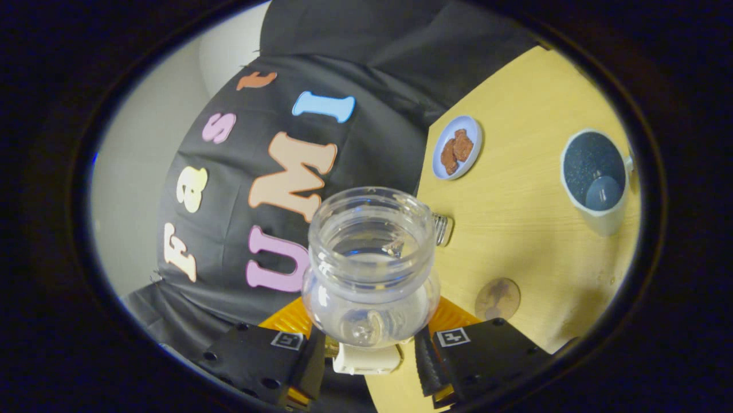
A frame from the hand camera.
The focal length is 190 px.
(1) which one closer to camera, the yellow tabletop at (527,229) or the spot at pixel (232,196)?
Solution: Should be the yellow tabletop at (527,229).
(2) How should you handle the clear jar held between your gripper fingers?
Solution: Grip it gently but firmly and keep it steady, since it may be breakable.
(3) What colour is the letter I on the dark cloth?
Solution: Light blue
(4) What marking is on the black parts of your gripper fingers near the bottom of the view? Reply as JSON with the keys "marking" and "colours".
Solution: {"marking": "square printed tags", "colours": ["black", "white"]}
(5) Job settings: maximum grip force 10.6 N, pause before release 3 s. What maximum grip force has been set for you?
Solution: 10.6 N
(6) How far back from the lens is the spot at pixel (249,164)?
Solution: I'd estimate 68.2 cm.
